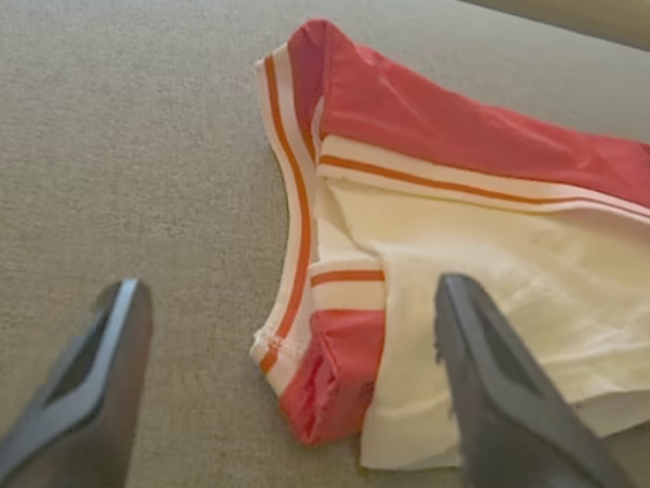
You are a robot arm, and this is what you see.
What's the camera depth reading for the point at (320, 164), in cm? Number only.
25.6

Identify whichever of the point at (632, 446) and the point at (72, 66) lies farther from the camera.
point at (72, 66)

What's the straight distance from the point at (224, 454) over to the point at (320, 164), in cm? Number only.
10.5

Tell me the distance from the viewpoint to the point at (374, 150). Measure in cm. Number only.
26.7

